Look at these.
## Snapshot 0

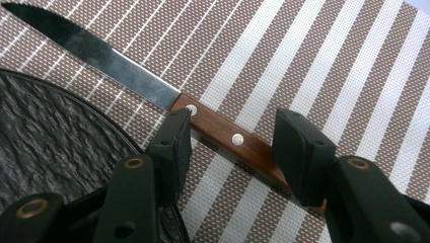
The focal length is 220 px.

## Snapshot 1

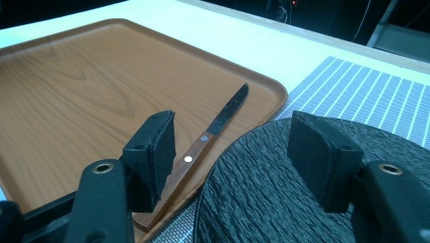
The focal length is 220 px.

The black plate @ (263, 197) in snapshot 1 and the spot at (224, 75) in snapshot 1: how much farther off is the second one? 13.8 cm
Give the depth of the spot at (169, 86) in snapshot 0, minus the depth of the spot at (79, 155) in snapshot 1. -7.9 cm
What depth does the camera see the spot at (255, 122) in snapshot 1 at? 23.1 cm
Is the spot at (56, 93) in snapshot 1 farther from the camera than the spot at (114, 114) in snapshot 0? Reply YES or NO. YES
